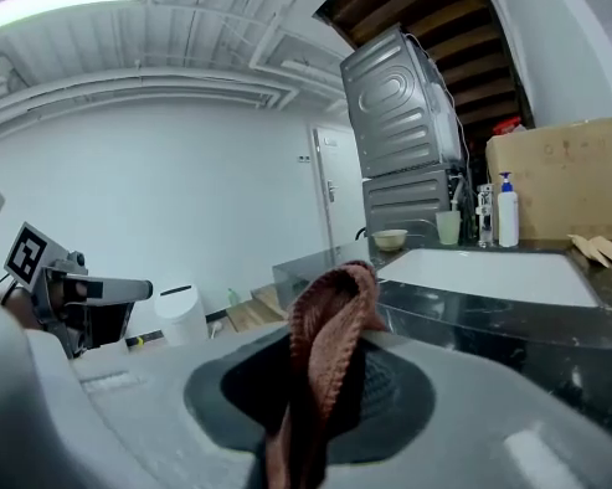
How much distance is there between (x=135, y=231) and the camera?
1473 millimetres

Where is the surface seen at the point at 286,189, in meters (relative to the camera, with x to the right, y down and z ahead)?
(-0.267, -0.736, 2.420)

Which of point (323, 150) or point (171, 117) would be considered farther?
point (323, 150)

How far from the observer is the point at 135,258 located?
148.6cm

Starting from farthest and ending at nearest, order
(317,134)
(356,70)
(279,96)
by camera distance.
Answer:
(317,134) > (279,96) > (356,70)

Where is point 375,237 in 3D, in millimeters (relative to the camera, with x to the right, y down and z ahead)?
(229, -21, 595)

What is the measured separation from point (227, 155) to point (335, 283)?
7.624 ft

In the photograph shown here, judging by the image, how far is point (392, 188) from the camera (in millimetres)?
954

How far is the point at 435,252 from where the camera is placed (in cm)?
50.7

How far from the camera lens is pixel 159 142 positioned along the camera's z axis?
1507 mm

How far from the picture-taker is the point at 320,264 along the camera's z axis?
54.1cm

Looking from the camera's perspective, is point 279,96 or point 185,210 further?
point 279,96

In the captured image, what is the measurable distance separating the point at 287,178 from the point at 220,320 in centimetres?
195.7

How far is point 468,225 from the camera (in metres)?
0.86

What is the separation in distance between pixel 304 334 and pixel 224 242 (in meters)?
2.13

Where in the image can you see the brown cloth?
(323,334)

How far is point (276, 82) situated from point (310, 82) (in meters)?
0.43

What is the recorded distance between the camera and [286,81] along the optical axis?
182.9cm
